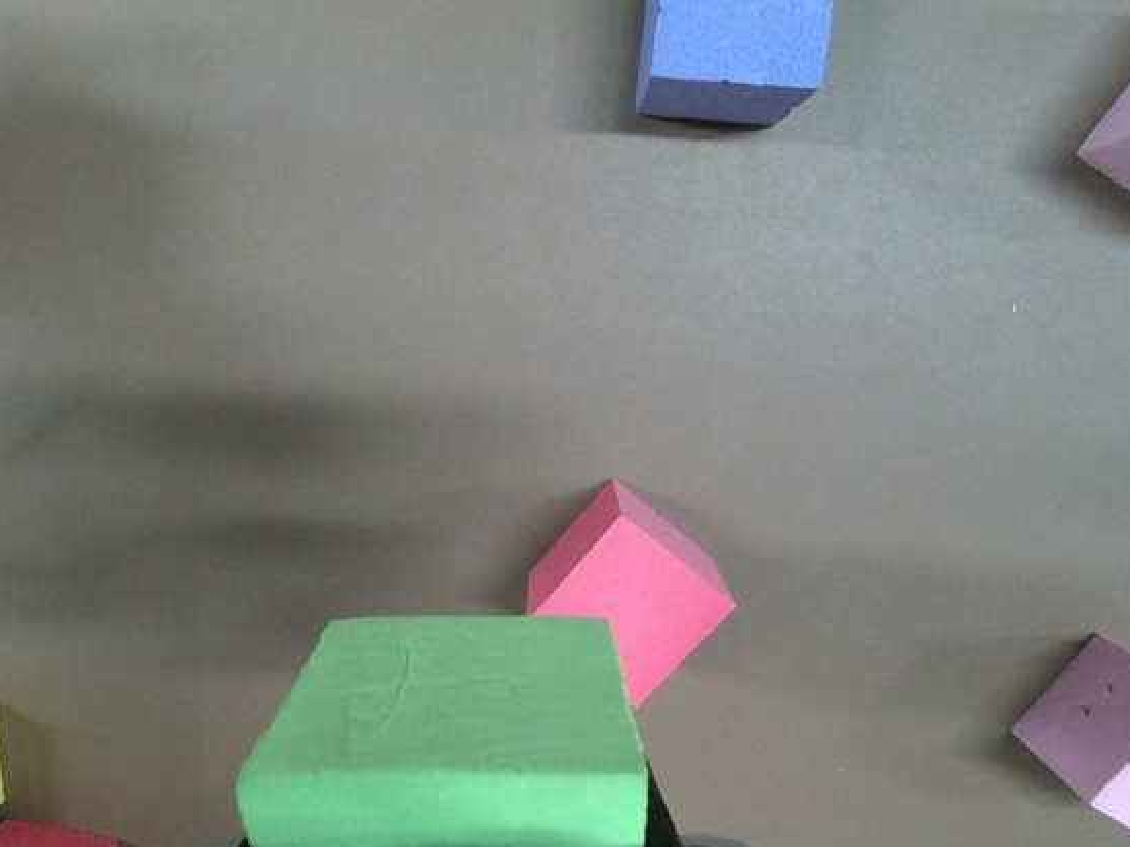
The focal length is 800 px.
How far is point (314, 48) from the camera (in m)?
0.324
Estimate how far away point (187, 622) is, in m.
0.386
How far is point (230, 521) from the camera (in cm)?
37.3
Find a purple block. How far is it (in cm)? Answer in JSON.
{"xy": [718, 60], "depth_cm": 26.4}
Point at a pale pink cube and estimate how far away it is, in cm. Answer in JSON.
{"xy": [624, 565], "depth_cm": 30.8}
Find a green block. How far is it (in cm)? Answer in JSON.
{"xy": [446, 780], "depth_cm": 11.2}
